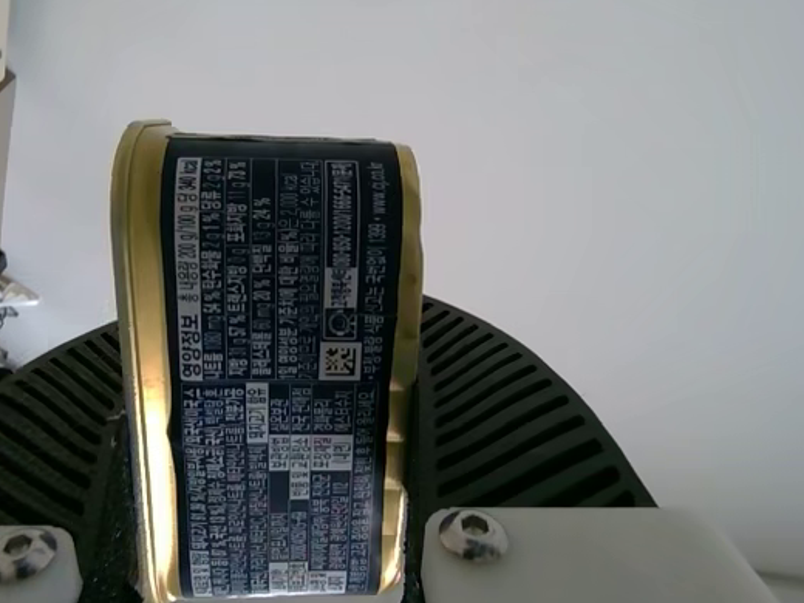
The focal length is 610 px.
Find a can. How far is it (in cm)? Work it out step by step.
Position in the image: (269, 257)
Edge pixels: (125, 368), (416, 350)
Apparent span = √((416 − 125)² + (368 − 350)²) = 292 px
Actual span ≈ 4.7 cm
Distance from the camera = focal length × actual span / apparent span = 610 × 4.7 / 292 = 9.8 cm
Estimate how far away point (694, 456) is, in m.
0.892
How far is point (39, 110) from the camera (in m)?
0.841
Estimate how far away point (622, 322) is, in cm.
74.4
